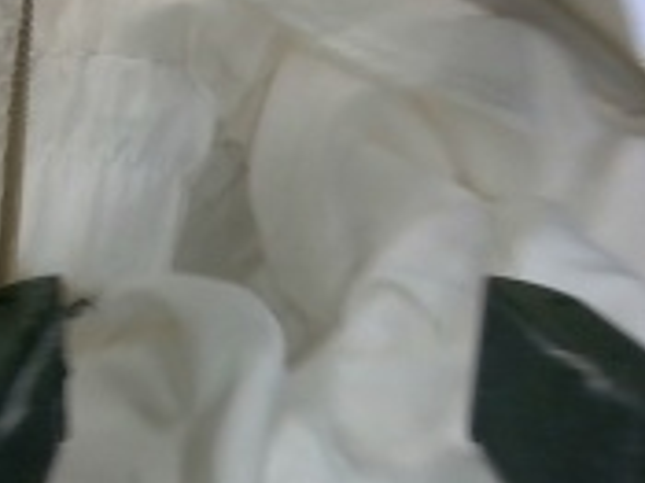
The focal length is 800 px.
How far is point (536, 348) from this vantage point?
90 mm

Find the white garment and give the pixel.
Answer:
[293, 392]

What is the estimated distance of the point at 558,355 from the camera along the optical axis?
8.6 centimetres

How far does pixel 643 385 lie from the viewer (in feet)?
0.260

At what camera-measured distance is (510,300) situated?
3.94 inches

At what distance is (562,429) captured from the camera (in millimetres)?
85

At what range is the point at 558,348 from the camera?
0.087 metres

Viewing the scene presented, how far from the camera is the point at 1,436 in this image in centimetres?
7.0

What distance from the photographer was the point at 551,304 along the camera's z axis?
3.94 inches
